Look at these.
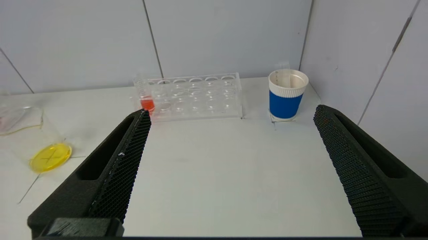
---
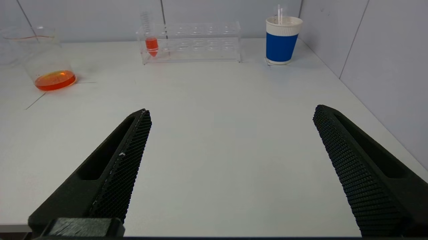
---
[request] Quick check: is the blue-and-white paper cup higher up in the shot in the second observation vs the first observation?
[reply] yes
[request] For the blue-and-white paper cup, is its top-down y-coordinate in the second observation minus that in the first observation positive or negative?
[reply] negative
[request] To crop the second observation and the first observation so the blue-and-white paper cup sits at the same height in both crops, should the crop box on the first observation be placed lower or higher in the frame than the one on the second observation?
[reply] lower
